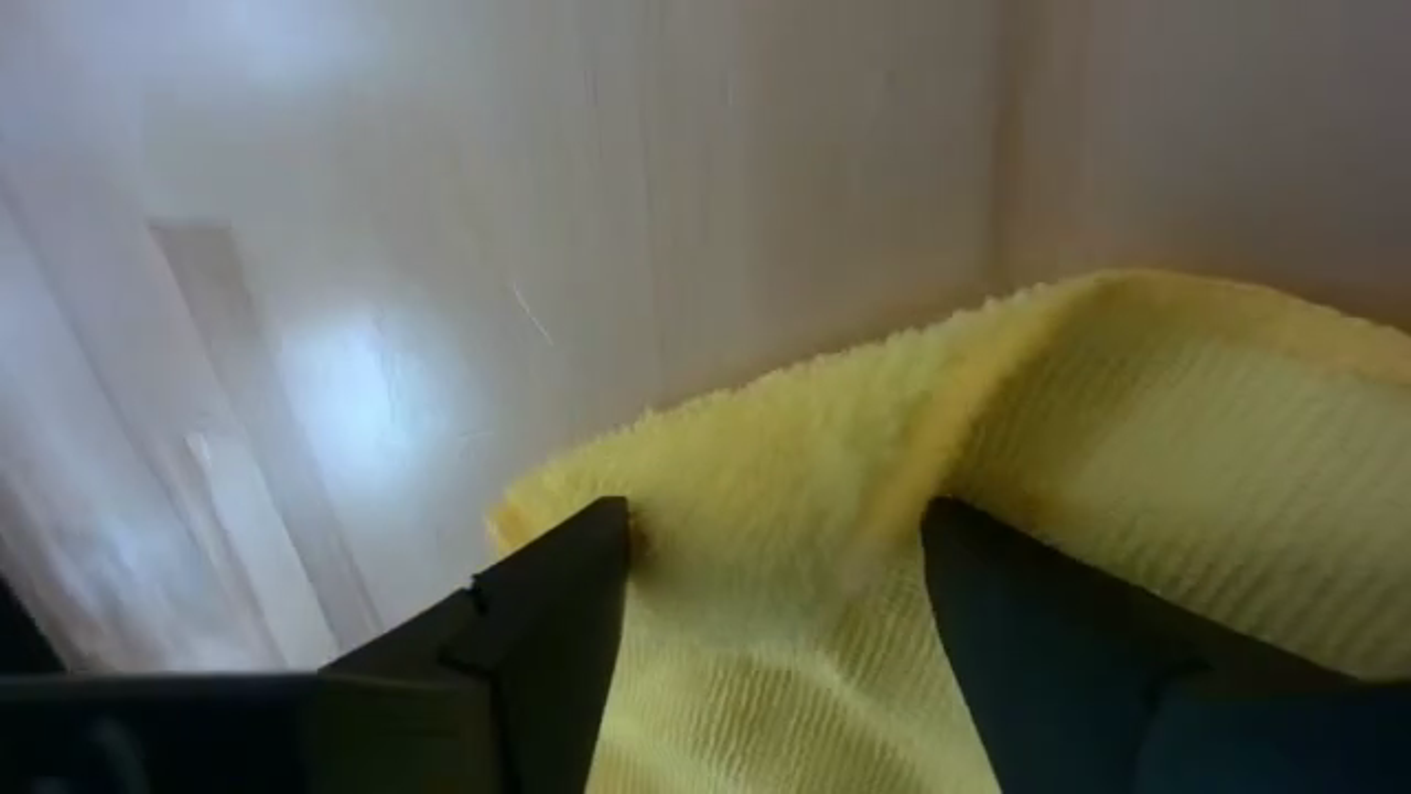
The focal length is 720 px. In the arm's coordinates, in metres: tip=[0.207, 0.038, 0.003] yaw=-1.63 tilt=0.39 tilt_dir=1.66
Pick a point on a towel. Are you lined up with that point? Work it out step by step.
Towel: at (1158, 415)
Where the gripper would land: (777, 527)
Offset right in the image ≈ 0.045 m
Offset up in the image ≈ 0.027 m
Image right, in the arm's axes = (cos(yaw), sin(yaw)) = (cos(-1.63), sin(-1.63)) = (-0.059, -0.998)
Image up, in the arm's axes = (-sin(yaw), cos(yaw)) = (0.998, -0.059)
Move = offset right × image right + offset up × image up = 0.045 × (-0.059, -0.998) + 0.027 × (0.998, -0.059) = (0.024, -0.047) m
Target = tip + move = (0.207, 0.038) + (0.024, -0.047) = (0.231, -0.009) m
Length of the move = √(0.024² + (-0.047)²) = 0.053 m
Lined up (within 0.02 m)? 0.053 ≥ 0.02, so no
